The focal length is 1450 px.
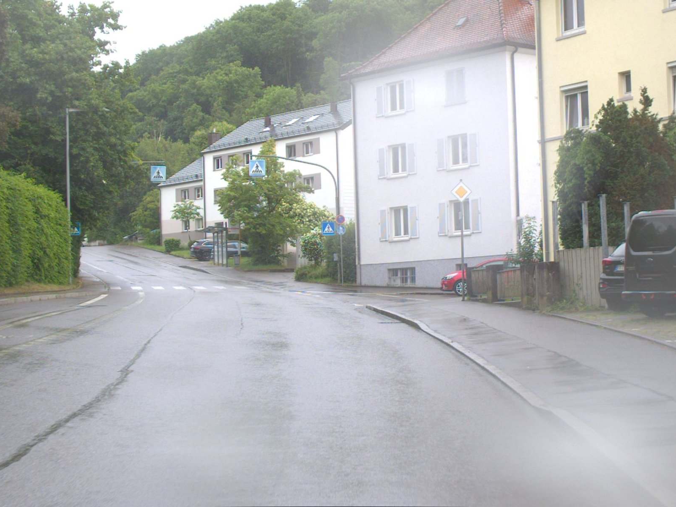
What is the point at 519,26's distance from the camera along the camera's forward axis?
59882mm

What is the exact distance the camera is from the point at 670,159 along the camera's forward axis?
3289 centimetres

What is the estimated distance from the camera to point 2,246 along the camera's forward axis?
48.4 m

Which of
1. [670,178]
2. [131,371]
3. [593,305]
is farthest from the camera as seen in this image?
[670,178]

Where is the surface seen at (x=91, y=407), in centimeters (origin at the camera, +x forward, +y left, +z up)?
(1384, 236, -146)

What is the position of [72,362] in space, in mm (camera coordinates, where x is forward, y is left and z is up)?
(19118, 3508, -1427)

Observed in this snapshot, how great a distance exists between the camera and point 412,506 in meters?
8.49

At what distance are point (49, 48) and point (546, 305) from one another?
131 feet

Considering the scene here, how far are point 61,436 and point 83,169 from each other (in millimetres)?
55437

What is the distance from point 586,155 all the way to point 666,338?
47.4 ft

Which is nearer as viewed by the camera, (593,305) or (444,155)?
(593,305)

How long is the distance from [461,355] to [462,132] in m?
41.8

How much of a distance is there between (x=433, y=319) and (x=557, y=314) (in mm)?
2423

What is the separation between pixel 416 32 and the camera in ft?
216

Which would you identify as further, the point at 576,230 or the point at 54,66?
the point at 54,66

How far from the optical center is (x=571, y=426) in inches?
472

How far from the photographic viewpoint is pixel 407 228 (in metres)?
64.0

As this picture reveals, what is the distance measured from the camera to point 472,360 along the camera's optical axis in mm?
19397

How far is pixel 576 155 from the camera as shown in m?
34.1

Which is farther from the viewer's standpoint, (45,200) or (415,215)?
(415,215)

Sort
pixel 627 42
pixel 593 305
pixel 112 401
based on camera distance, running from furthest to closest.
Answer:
pixel 627 42
pixel 593 305
pixel 112 401

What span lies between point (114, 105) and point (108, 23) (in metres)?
8.45

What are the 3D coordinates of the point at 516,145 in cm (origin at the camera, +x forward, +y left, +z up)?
(5869, -725, 434)
